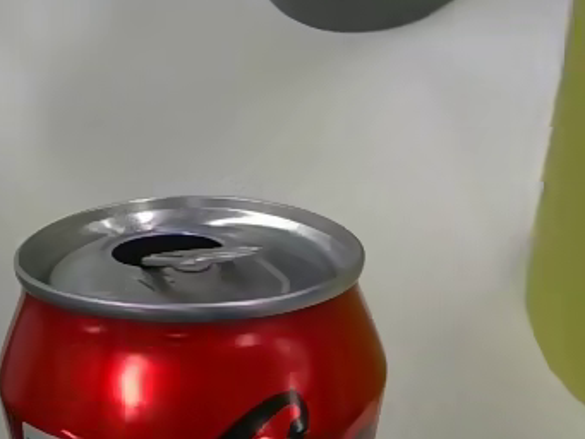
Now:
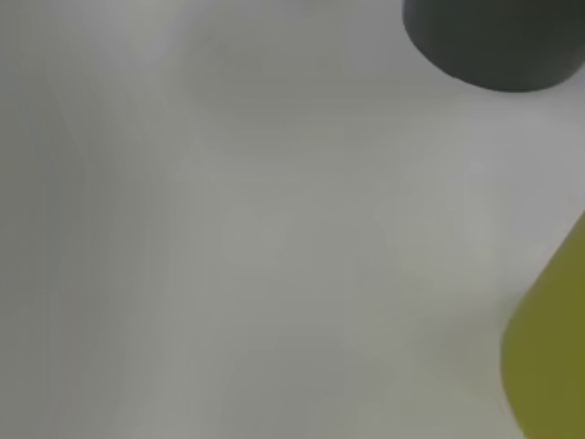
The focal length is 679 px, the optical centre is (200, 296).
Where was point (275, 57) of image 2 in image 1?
[146, 99]
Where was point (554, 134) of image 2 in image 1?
[486, 45]
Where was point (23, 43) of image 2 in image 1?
out of view
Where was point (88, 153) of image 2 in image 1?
out of view
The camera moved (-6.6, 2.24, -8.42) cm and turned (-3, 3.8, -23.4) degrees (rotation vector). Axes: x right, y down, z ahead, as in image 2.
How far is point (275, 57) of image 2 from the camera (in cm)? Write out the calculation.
Match in image 1: (146, 99)
Lens distortion: small
Corrected for the turn = (146, 99) rotated by (3, -3.8, 23.4) degrees = (192, 45)
Shift in x = 192 - 275 = -83 px
Pixels from centre = 192 - 200 = -8 px
Depth = (focal length × move right - pixels from centre × move ahead) / shift = (679 × (-6.6) - (-8) × (-8.42)) / (-83) = (-4481.4 - 67.36) / (-83) = -4548.76 / (-83) = 54.8 cm
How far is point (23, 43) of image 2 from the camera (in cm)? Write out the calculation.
Match in image 1: out of view, so can't triangulate
Depth by eye ≈ 54.7 cm
